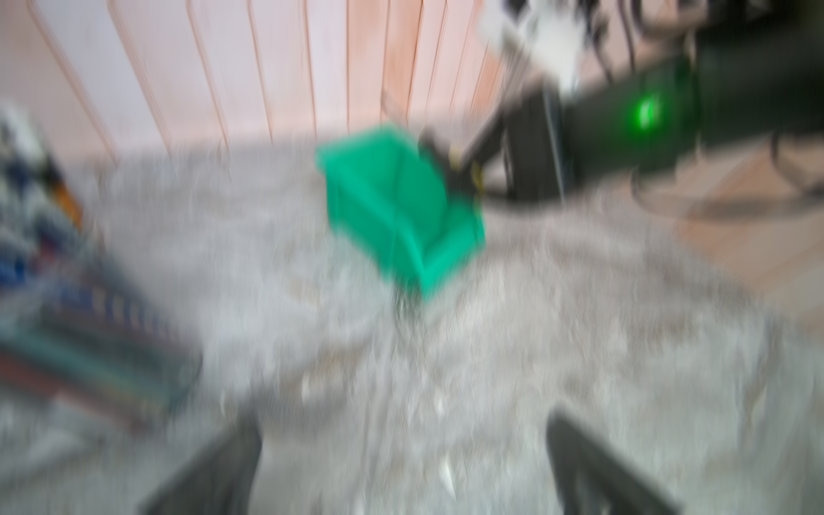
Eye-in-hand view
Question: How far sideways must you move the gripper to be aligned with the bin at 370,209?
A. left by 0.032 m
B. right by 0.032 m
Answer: A

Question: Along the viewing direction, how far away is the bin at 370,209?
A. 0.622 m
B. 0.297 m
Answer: B

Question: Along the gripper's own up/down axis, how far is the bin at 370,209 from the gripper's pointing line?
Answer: Up by 0.001 m

